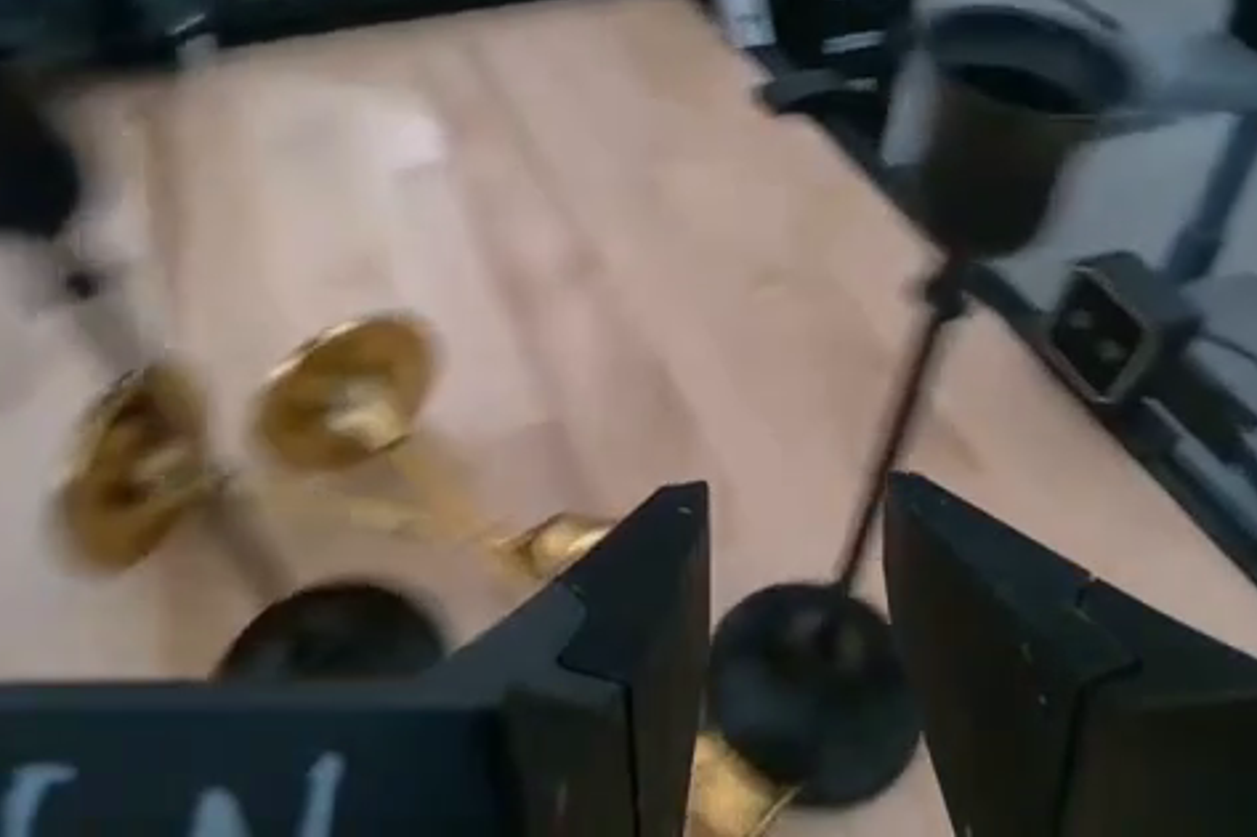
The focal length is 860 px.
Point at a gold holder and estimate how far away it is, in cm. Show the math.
Position in the image: (142, 482)
Edge pixels: (65, 527), (201, 408)
Span in the image = √((201 - 65)² + (527 - 408)²) = 181 px
Physical span ≈ 5.2 cm
Distance = focal length · physical span / span in the image = 860 · 5.2 / 181 = 24.7 cm
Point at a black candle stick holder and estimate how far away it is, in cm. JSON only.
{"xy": [809, 702], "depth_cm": 24.4}
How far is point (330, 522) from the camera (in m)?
0.29
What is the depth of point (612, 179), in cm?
43.9
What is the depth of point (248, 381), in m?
0.34
